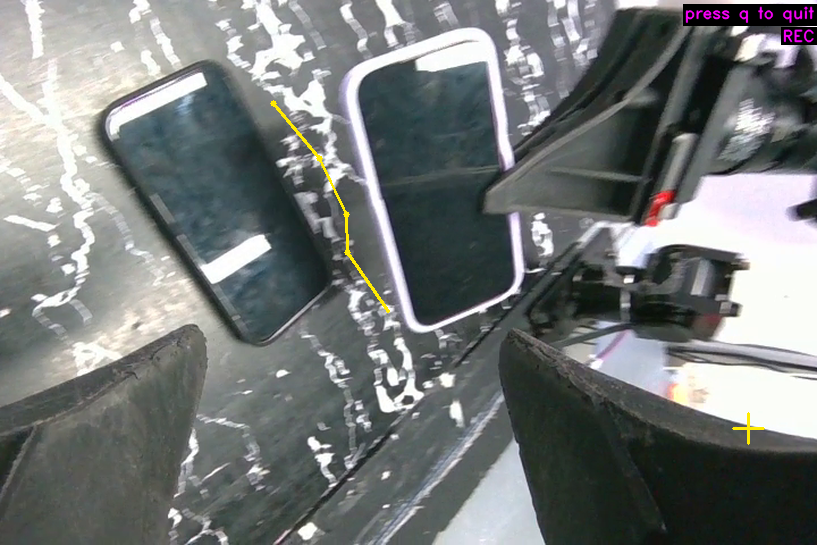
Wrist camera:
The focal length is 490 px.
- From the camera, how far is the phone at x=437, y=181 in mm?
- 247 millimetres
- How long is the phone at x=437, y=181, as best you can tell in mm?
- 148 millimetres
